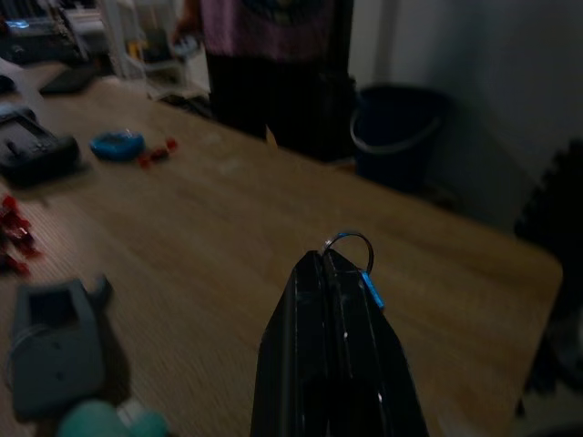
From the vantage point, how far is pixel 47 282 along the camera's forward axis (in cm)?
33.2

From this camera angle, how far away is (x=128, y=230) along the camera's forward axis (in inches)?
15.42

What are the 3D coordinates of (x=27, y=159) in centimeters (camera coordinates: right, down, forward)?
(-33.5, -7.8, 45.8)

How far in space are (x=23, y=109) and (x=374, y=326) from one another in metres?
0.715

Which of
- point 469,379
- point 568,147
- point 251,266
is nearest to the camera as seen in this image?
point 469,379

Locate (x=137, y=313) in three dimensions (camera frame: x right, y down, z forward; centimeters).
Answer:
(-12.9, 7.8, 30.2)

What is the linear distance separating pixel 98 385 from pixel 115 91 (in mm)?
736

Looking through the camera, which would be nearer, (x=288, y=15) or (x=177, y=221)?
(x=177, y=221)

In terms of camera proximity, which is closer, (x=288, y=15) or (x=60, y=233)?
(x=60, y=233)

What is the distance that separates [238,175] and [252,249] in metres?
0.153

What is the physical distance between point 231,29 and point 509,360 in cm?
91.3

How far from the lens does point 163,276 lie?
1.101ft

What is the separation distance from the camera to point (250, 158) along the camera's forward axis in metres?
0.520

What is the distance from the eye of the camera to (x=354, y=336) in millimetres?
69

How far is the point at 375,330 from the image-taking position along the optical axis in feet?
0.230

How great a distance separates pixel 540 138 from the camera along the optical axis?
2.703 ft

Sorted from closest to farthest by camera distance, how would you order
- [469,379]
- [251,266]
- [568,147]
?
[469,379] < [251,266] < [568,147]

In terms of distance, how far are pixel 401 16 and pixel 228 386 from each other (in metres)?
0.950

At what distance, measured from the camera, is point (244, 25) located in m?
0.889

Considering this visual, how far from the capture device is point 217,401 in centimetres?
24.1

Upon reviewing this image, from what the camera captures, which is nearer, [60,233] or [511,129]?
[60,233]

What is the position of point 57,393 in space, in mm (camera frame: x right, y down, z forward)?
(-139, 103, 215)

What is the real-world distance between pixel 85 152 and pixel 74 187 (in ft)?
0.339
